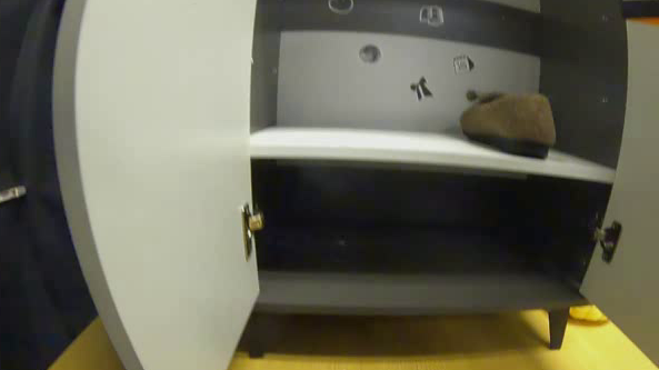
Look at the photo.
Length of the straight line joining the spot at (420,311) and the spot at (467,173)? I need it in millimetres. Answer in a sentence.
From the spot at (420,311) to the spot at (467,173) it is 341 millimeters.

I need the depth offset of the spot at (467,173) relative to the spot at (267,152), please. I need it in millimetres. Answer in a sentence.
The depth offset of the spot at (467,173) relative to the spot at (267,152) is 260 millimeters.

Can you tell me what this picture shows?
It shows an open cabinet with pale doors and dark sides, with a brown shoe-like item on its upper shelf and a yellowish surface beneath its legs.

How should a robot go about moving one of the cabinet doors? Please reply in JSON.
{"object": "cabinet door", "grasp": "push gently on the flat face near the free edge", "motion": "swing it slowly along the arc of its hinges", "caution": "keep clear of the metal hinges and check that nothing sticks out of the shelves"}

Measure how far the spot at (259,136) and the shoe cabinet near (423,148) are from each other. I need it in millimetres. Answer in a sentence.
The estimated distance from the shoe cabinet near (423,148) to the spot at (259,136) is 200 millimeters.

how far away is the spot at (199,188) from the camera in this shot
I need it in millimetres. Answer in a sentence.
From the lens, the spot at (199,188) is about 254 millimeters away.

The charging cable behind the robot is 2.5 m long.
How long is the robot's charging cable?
The charging cable is 2.5 m long.

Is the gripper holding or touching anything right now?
No gripper can be seen in the photo, and nothing appears to be held.

